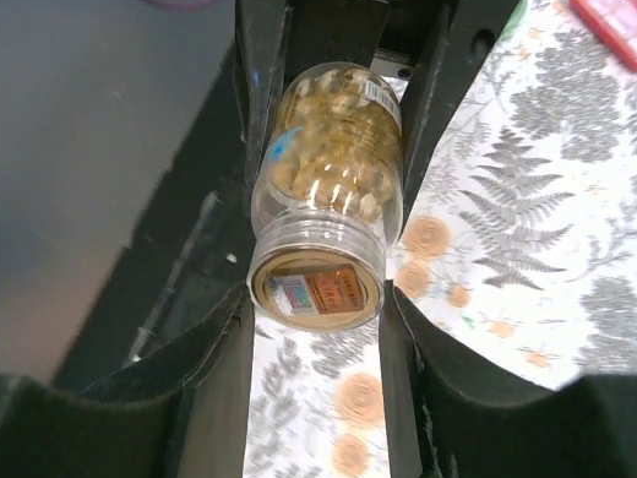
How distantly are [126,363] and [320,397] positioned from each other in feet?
0.53

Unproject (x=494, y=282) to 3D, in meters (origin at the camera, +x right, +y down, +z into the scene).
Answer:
(0.148, 0.036, 0.402)

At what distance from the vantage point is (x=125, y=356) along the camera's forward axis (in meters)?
0.40

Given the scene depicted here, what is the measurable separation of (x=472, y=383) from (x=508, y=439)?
0.03 m

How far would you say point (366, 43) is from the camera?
0.20 metres

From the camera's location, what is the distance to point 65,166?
18.14 inches

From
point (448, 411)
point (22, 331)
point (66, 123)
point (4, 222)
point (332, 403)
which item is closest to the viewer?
point (448, 411)

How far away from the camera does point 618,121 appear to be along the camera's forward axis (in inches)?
17.59

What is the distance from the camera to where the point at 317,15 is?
0.632ft

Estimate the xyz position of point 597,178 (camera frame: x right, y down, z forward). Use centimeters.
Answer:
(25.2, -5.5, 42.8)

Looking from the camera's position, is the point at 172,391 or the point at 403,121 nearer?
the point at 172,391

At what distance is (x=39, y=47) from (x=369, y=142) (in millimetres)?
507

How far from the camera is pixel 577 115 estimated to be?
451 mm

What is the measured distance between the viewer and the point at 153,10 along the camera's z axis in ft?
1.71

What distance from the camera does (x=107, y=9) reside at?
526mm

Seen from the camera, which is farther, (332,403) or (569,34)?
(569,34)

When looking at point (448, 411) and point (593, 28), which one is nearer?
point (448, 411)

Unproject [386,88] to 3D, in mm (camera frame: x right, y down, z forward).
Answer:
(26, -57, 183)

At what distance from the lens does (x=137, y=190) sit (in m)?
0.45

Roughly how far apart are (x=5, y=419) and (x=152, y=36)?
1.802ft

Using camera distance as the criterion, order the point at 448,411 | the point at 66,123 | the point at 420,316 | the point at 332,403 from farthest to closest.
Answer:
the point at 66,123 → the point at 332,403 → the point at 420,316 → the point at 448,411

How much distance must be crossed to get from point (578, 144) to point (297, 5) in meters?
0.35

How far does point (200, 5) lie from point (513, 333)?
0.46 meters
